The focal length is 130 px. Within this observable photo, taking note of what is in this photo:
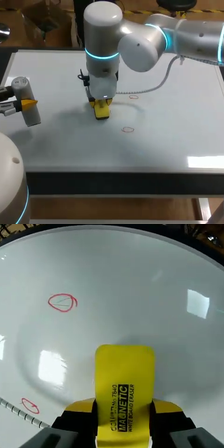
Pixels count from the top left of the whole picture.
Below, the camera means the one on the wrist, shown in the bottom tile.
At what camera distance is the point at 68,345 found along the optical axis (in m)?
0.140

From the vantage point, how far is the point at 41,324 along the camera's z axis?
0.475 feet

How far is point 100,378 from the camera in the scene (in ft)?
0.291

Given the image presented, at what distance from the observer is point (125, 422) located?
0.081 meters

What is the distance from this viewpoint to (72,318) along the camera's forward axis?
0.143m

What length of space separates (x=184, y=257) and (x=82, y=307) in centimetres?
17.2

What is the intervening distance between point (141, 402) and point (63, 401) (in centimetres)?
10.2

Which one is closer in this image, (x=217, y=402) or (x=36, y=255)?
(x=217, y=402)

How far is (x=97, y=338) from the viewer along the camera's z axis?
0.138m

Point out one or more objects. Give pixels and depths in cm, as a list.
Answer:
- yellow whiteboard eraser (125, 373): 8.9 cm

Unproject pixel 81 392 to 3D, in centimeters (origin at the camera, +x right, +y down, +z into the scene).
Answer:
(-3.8, 6.5, 13.4)

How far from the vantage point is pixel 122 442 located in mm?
77

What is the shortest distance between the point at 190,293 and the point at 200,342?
6.6cm

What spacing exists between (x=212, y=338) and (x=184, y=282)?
0.085 m

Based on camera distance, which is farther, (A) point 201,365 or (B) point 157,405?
(A) point 201,365

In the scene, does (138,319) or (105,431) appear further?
(138,319)

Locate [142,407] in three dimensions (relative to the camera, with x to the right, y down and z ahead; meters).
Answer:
(0.023, 0.055, 0.083)

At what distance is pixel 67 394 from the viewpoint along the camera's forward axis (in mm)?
134
